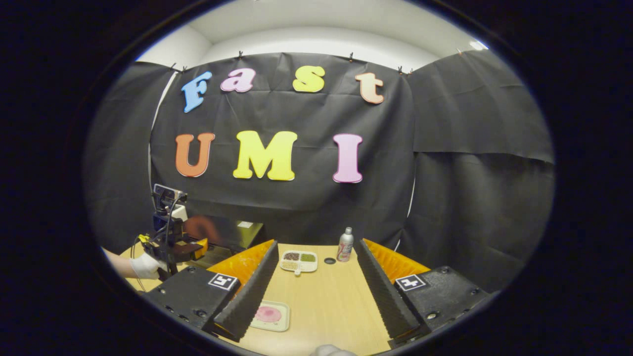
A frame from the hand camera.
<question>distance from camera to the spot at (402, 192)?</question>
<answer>~82.1 centimeters</answer>
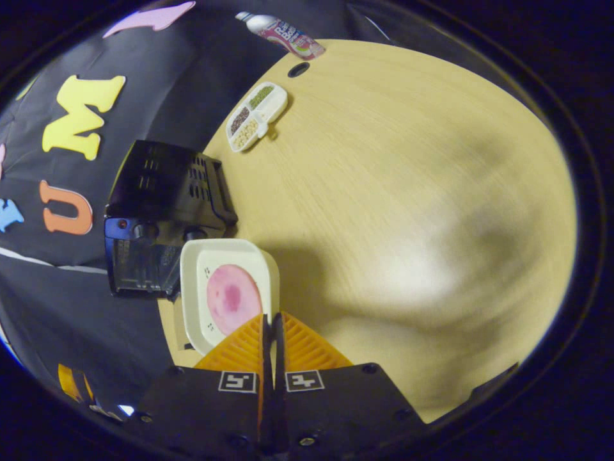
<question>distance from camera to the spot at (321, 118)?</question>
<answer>~22.5 centimeters</answer>
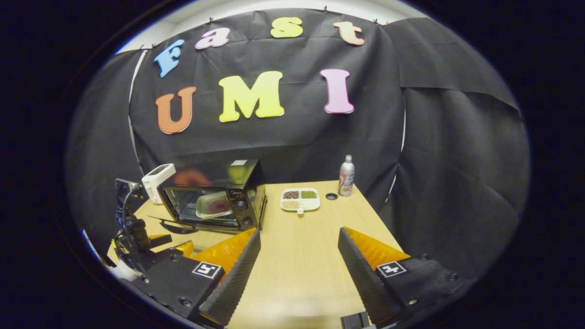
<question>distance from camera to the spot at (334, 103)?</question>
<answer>~71.8 centimeters</answer>
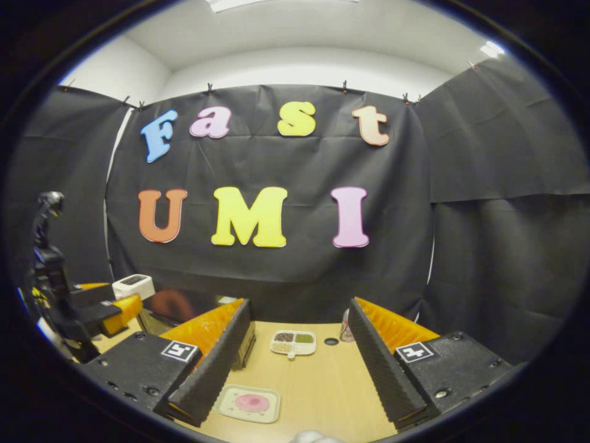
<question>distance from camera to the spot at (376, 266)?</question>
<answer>~81.0 centimeters</answer>
